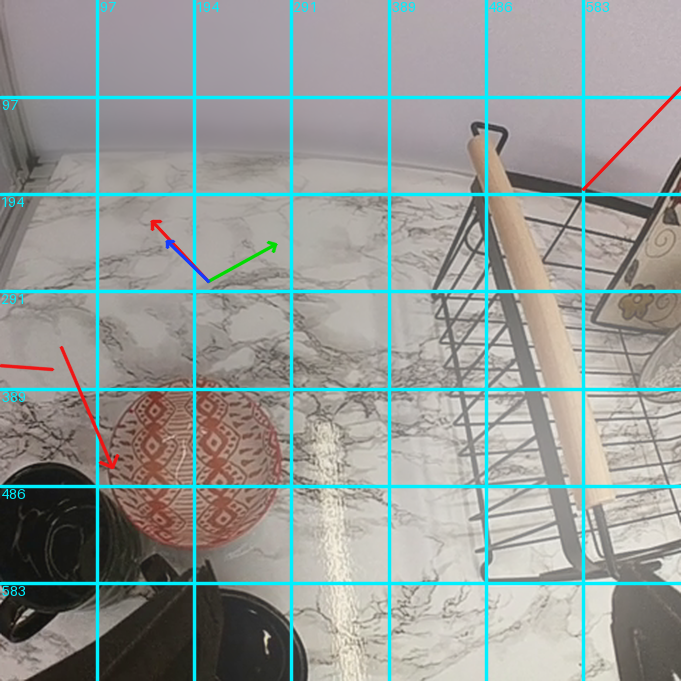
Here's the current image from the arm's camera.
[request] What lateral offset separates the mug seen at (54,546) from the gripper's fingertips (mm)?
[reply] 251 mm to the left
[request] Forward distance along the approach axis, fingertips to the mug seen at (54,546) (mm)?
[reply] 109 mm
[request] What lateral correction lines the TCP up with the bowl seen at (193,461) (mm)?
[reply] 163 mm to the left
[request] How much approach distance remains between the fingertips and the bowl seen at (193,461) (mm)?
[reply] 198 mm
